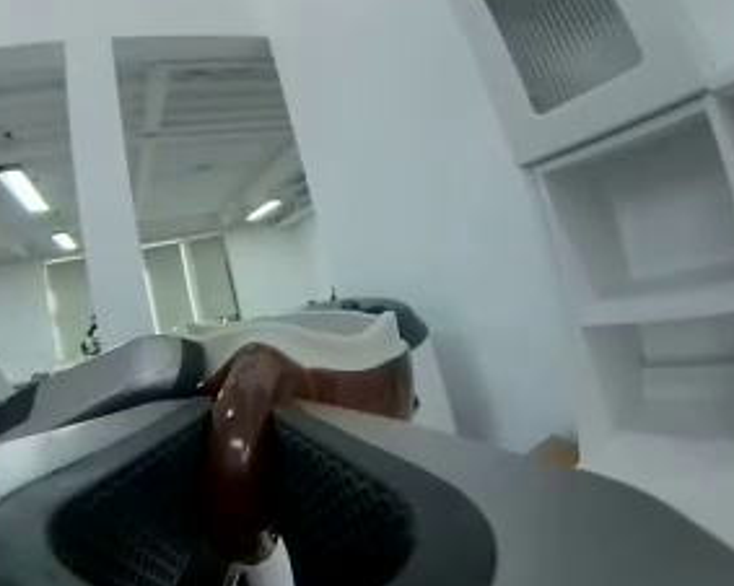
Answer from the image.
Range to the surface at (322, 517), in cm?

9.1 centimeters

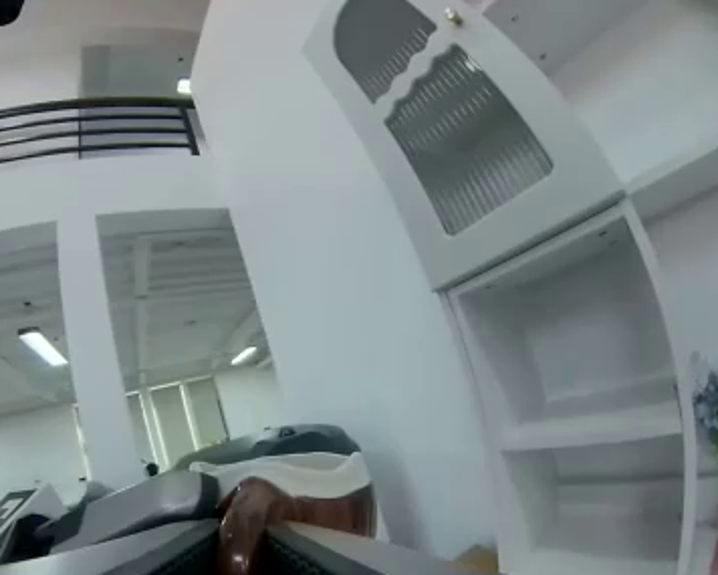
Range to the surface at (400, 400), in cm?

91.3 centimeters

